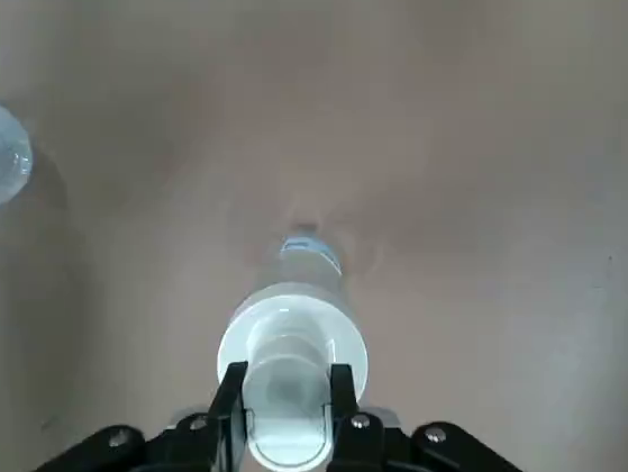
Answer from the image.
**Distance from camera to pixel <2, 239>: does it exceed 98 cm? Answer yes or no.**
no

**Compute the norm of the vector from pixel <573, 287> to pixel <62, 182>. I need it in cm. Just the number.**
47.2

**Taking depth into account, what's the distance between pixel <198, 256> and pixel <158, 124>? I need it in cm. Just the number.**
12.2

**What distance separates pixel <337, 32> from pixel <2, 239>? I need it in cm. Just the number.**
35.6

